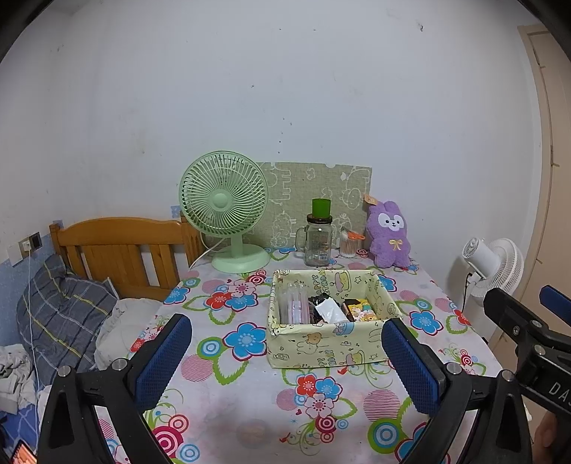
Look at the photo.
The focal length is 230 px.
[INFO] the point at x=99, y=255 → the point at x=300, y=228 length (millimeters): 896
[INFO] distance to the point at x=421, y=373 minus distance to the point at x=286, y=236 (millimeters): -711
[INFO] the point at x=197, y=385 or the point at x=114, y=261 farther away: point at x=114, y=261
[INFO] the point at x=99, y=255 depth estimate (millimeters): 778
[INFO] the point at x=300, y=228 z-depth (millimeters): 750
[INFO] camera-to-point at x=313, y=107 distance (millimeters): 640
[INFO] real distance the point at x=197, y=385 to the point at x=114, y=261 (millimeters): 803
